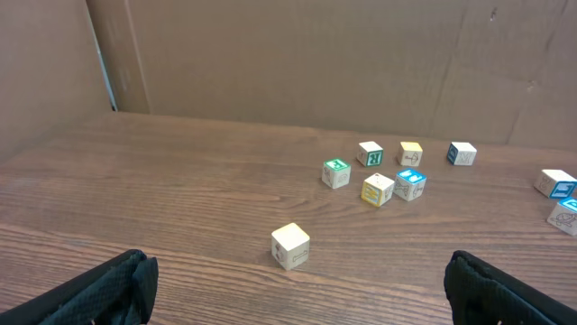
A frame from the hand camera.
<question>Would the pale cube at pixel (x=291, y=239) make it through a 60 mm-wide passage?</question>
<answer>Yes</answer>
